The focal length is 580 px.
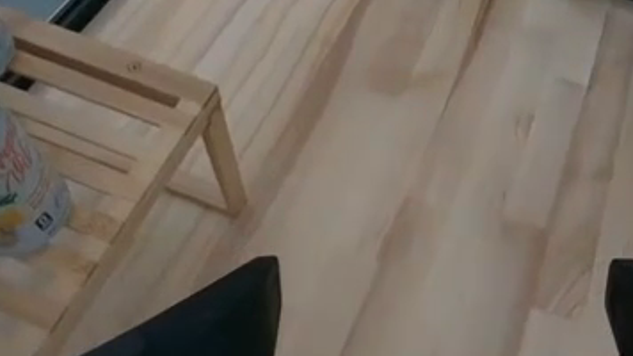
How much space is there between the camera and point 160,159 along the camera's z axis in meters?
0.371

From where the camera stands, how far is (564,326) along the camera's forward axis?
479mm

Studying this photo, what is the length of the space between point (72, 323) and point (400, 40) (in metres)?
0.450

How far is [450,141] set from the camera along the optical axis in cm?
57.6

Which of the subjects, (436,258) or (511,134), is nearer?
(436,258)

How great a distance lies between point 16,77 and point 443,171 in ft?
1.212

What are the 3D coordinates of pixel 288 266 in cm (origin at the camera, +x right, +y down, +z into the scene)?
(-2.2, 7.8, 51.4)

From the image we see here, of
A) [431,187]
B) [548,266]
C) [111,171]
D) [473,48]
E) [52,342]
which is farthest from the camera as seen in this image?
[473,48]

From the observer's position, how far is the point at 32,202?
313 millimetres

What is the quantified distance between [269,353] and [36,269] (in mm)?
277

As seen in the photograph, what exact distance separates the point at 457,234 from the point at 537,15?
315mm

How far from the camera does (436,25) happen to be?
2.151 feet

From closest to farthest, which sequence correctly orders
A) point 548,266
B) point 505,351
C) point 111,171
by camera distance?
point 111,171
point 505,351
point 548,266

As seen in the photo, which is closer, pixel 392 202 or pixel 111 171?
pixel 111 171

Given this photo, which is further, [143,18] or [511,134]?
[143,18]

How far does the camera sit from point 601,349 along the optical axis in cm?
46.7

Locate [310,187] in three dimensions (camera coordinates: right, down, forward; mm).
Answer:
(-4, 9, 553)

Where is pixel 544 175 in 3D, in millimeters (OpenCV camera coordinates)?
(230, -3, 555)

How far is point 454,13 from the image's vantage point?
666mm

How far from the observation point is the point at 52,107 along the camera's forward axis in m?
0.391

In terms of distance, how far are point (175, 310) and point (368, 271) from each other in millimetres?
438

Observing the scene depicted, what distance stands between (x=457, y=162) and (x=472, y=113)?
6.5cm

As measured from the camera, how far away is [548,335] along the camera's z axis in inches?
18.71
